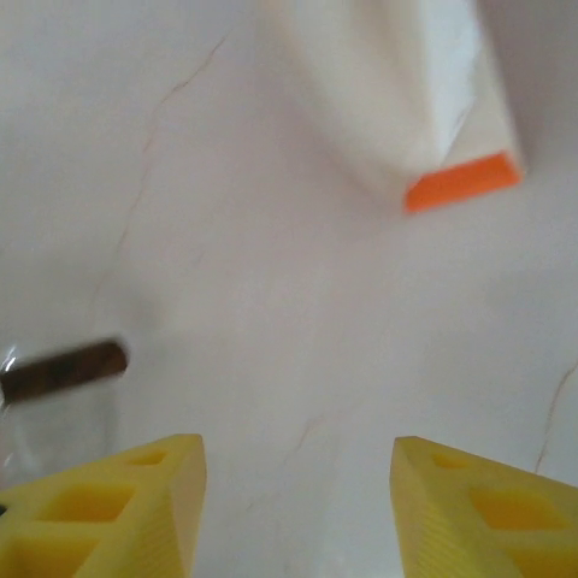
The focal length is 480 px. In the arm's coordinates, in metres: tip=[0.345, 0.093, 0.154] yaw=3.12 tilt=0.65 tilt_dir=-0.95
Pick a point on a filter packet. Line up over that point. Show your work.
Filter packet: pixel (390, 96)
Where the gripper would land: (421, 373)
Gap right in the image: about -0.013 m
Gap up in the image: about 0.133 m
Image right, in the arm's axes = (cos(yaw), sin(yaw)) = (cos(3.12), sin(3.12)) = (-1.000, 0.022)
Image up, in the arm's axes = (-sin(yaw), cos(yaw)) = (-0.022, -1.000)
Move = gap right * image right + gap up * image up = -0.013 * (-1.000, 0.022) + 0.133 * (-0.022, -1.000) = (0.010, -0.133) m
New position = tip + move = (0.345, 0.093) + (0.010, -0.133) = (0.355, -0.040) m
Length of the move = sqrt(0.010^2 + (-0.133)^2) = 0.133 m
Lined up before moving (within 0.02 m)? 0.133 >= 0.02, so no
